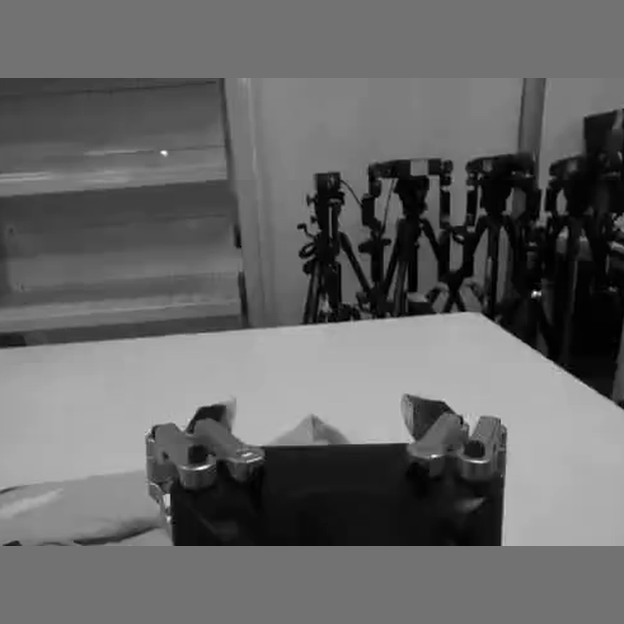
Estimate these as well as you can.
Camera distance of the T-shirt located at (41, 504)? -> about 0.349 m
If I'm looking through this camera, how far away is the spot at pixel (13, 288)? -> about 1.514 m
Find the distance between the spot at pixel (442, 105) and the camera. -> about 1.632 m
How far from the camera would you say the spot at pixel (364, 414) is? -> about 0.451 m
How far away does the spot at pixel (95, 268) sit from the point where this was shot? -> about 1.520 m
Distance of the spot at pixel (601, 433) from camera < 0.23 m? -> no
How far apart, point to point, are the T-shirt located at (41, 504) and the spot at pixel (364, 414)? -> about 0.307 m
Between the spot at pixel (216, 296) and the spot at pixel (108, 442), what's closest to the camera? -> the spot at pixel (108, 442)
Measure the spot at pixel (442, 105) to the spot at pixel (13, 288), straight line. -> about 1.745 m
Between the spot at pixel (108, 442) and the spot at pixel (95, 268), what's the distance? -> about 1.261 m
